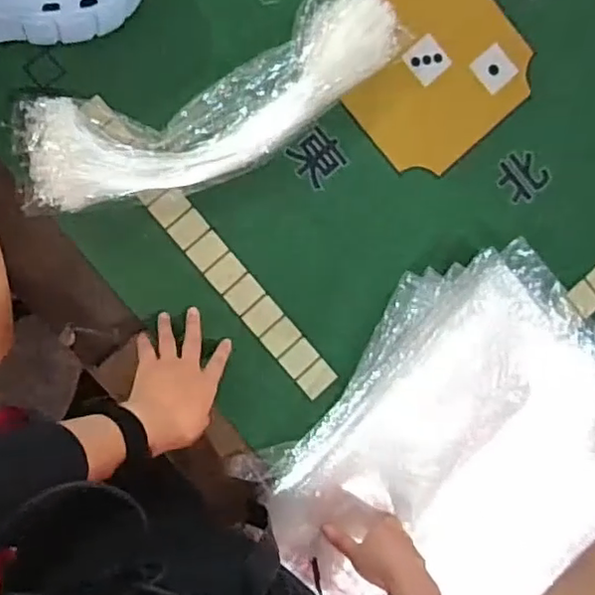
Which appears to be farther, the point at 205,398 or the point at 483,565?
the point at 483,565

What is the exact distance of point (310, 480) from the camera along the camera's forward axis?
63.0 centimetres

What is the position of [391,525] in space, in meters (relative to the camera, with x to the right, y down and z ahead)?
(0.096, 0.246, 0.657)

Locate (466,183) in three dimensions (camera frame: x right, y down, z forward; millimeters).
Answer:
(181, -125, 702)

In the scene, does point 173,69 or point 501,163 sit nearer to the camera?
point 173,69

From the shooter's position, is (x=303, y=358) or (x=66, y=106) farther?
(x=303, y=358)

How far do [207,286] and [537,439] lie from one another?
0.405 meters

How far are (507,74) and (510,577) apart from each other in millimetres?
564

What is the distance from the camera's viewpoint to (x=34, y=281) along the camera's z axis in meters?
0.625

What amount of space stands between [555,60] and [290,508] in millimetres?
607

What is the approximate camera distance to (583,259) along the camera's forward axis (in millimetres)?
736

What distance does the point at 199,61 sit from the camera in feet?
2.145

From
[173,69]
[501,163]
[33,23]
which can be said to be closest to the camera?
[33,23]

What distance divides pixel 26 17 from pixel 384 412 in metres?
0.527

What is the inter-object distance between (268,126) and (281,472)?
1.186ft

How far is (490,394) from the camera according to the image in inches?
26.98

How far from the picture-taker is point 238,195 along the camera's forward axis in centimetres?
69.3

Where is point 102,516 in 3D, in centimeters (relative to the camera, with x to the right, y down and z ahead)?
(-15.1, 16.8, 44.1)

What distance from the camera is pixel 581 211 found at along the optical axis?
75.2 cm

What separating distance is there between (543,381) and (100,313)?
0.494 m

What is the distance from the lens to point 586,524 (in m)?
0.717

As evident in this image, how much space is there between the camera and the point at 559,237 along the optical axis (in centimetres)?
72.8

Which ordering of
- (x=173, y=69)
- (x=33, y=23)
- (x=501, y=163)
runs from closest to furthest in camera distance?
(x=33, y=23) → (x=173, y=69) → (x=501, y=163)
